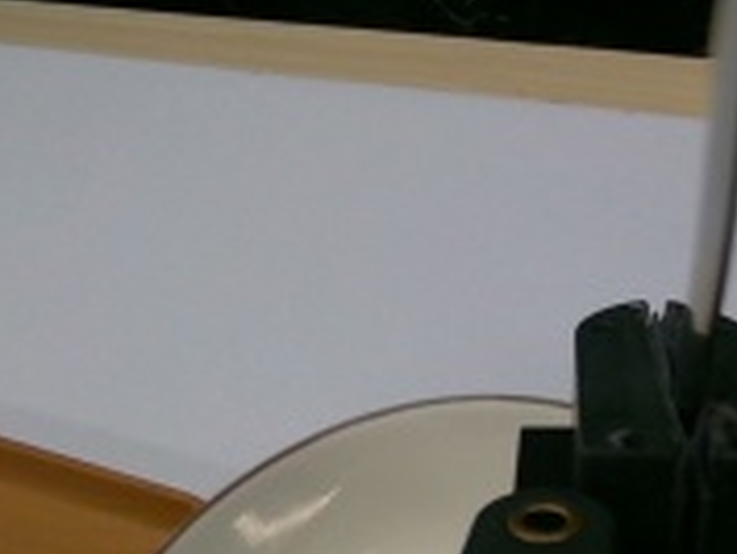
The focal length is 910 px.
| the point at <659, 193> vs the saucer near <306, 539> depth delta | 15.9 cm. |
| depth separation the point at <376, 326> to the point at <585, 164> | 4.9 cm. |
| distance to the point at <526, 239> minus distance to the point at <468, 389> | 5.2 cm. |
